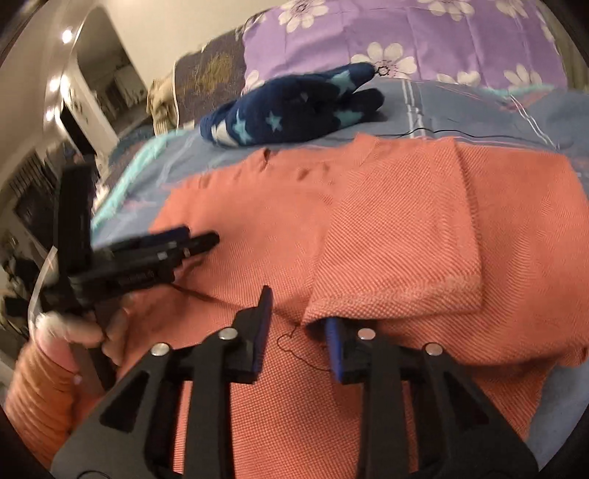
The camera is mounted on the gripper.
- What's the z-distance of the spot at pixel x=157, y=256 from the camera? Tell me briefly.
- Around 0.137 m.
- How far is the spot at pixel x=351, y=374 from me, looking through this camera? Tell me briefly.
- I'd estimate 0.064 m.
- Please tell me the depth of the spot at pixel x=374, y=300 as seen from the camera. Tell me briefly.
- Looks like 0.090 m.
